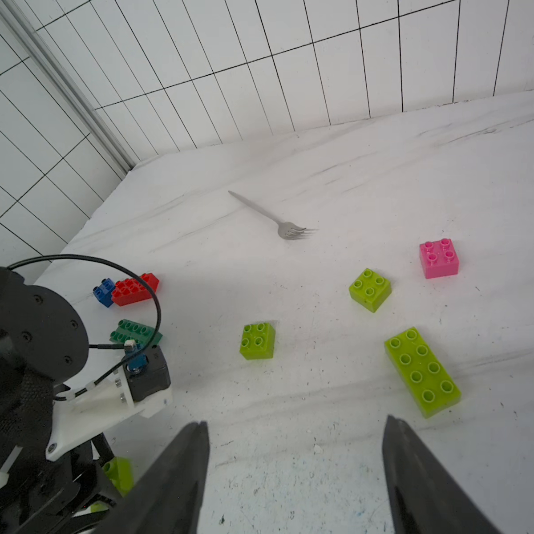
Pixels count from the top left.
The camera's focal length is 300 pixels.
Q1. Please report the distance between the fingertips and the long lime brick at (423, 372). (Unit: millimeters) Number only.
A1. 194

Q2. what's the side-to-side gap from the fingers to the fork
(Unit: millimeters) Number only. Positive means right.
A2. -41

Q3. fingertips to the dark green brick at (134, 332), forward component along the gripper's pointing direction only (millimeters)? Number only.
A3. 250

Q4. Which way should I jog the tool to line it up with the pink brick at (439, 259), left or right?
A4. right

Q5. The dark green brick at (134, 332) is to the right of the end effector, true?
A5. Nope

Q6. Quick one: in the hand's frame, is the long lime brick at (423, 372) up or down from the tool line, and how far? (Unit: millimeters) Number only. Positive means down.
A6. 99

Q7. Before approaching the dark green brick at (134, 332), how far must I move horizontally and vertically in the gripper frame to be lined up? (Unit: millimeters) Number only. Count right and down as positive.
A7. -210, 158

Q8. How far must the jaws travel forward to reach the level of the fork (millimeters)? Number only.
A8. 393

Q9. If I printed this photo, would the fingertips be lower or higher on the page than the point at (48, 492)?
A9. Higher

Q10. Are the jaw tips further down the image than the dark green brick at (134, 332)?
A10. Yep

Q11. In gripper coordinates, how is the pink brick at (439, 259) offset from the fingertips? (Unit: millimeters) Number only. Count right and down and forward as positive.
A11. 150, 44, 220

